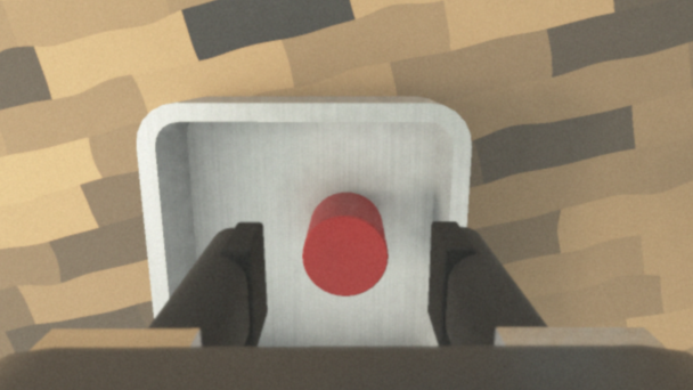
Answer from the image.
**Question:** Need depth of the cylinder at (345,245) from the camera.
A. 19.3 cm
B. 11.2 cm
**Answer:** A

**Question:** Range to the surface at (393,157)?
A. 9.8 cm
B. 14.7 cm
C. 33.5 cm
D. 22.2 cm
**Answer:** D

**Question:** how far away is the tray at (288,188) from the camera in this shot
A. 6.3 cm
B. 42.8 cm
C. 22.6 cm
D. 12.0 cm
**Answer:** C

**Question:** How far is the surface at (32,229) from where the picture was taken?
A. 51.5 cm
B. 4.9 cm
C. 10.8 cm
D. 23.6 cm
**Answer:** D

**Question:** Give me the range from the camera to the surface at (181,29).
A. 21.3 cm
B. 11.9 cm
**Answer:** A

